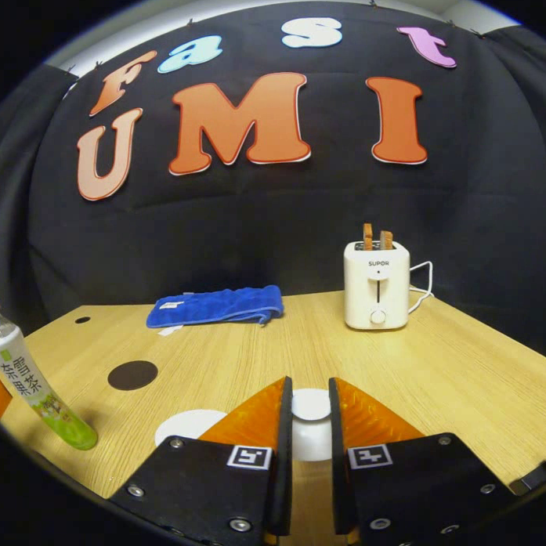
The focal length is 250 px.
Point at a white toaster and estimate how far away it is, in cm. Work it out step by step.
Pixel: (376, 269)
Endpoints: (344, 286), (409, 284)
Size in pixels = √((409 - 344)² + (286 - 284)²) = 65 px
True size ≈ 11.8 cm
Depth = focal length × true size / size in pixels = 250 × 11.8 / 65 = 45.4 cm
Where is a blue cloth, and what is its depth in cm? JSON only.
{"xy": [251, 304], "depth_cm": 56.4}
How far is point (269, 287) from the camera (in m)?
0.67
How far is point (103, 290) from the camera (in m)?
0.66
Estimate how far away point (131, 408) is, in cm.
22.4
